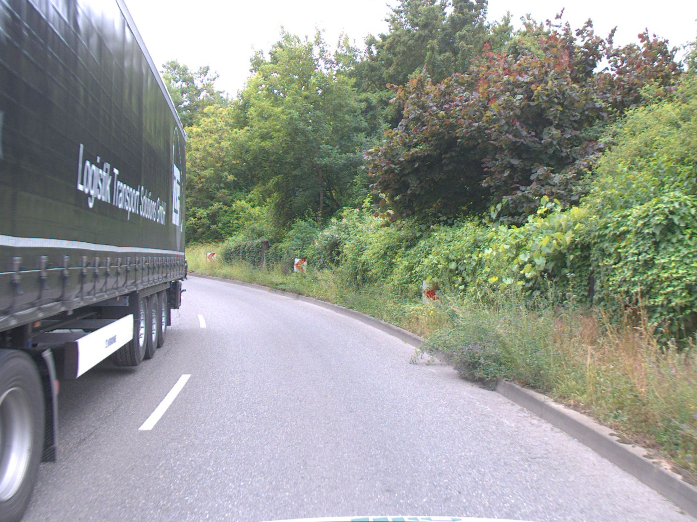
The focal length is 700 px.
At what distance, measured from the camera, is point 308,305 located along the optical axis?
72.4 feet

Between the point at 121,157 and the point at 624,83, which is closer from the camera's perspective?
the point at 121,157

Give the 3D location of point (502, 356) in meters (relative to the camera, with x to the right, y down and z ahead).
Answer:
(1.82, 1.07, 8.21)

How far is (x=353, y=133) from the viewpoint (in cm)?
2944

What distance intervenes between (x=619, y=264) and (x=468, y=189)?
8.61m

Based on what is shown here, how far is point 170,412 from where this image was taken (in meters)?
7.24

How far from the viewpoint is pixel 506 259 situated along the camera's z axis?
10.3m

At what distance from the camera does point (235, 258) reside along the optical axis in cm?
3745

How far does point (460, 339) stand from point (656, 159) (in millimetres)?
3474

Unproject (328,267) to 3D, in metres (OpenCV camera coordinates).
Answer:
(-0.73, 0.22, 25.93)

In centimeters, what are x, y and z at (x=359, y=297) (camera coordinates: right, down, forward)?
(28, 91, 1837)

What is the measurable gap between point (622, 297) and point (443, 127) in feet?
25.6

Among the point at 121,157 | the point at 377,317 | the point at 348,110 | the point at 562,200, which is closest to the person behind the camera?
the point at 121,157

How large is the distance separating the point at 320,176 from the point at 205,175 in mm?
19414

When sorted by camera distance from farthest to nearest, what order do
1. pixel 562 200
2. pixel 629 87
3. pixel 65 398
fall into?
pixel 629 87 → pixel 562 200 → pixel 65 398

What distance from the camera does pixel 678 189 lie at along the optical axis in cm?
775

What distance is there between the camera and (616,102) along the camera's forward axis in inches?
517

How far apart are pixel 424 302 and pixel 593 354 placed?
5.65m

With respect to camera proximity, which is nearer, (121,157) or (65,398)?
(65,398)

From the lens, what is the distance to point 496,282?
9877mm

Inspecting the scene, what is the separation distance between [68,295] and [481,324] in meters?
5.66

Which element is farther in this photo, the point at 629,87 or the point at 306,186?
the point at 306,186

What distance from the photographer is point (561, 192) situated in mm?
11540
